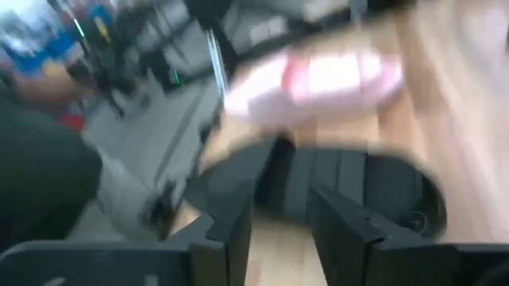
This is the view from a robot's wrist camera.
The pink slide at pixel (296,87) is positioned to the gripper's right.
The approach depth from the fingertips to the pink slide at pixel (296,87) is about 11 in.
